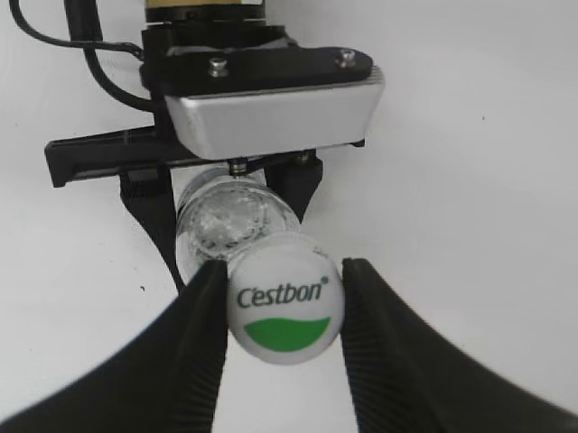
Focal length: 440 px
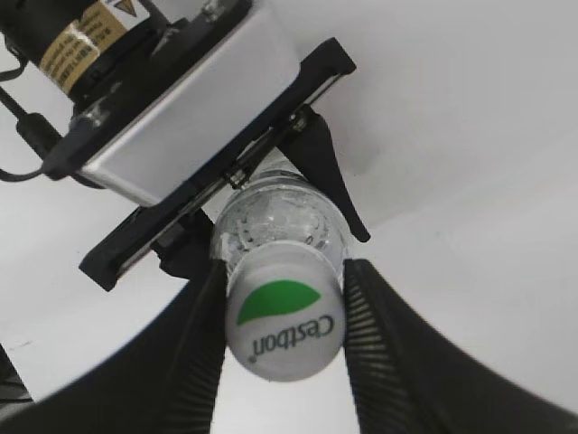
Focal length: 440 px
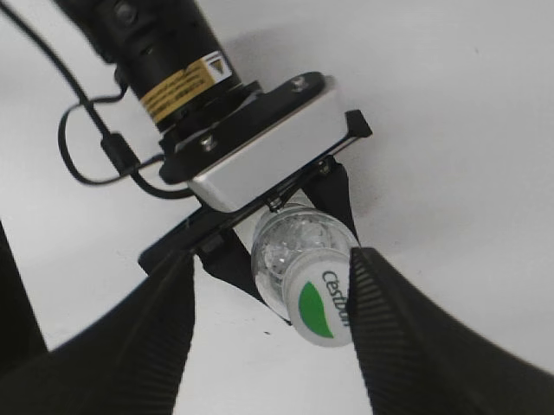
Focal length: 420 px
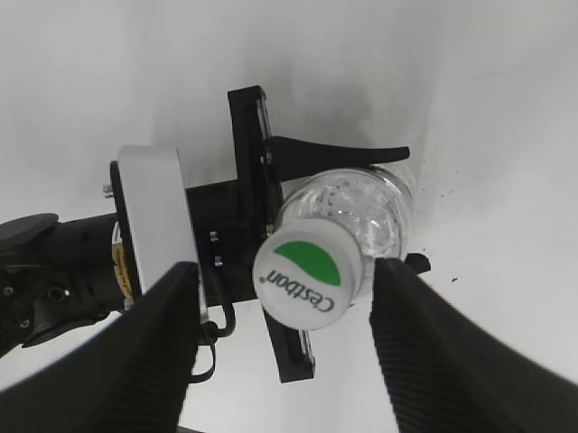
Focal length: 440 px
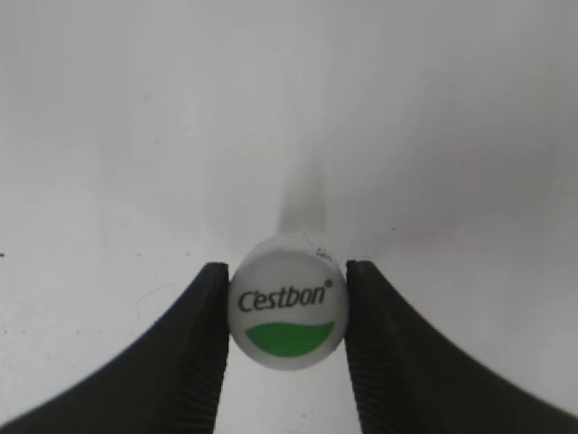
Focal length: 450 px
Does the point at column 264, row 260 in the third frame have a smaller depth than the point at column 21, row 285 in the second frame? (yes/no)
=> Yes.
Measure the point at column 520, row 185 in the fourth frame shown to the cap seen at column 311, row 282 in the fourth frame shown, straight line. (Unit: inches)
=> 7.9
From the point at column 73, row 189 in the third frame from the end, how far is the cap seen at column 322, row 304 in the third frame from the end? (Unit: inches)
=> 10.0
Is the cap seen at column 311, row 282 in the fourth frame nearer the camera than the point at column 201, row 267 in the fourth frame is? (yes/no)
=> Yes.
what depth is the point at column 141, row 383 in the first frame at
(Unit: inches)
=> 2.6
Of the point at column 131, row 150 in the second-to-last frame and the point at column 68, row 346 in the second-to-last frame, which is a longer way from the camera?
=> point at column 68, row 346 in the second-to-last frame
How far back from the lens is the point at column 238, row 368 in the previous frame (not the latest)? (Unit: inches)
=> 13.7
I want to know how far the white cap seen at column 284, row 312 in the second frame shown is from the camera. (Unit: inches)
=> 4.1
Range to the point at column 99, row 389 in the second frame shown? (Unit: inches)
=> 2.6
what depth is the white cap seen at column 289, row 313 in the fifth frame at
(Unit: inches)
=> 4.3
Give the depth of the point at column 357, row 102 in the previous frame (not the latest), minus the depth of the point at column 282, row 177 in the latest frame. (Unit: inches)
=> 6.1
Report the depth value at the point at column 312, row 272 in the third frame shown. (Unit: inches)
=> 5.8
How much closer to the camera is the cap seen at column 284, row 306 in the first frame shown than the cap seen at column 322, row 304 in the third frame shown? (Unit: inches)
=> 1.6
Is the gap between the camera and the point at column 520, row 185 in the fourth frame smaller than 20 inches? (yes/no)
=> Yes.
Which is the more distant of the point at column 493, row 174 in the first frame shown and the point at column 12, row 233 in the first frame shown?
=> point at column 493, row 174 in the first frame shown
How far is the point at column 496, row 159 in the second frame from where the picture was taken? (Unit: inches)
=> 11.1
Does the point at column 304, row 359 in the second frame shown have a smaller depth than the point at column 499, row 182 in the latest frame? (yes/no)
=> Yes.
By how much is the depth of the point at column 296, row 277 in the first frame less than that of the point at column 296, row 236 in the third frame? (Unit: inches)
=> 3.9
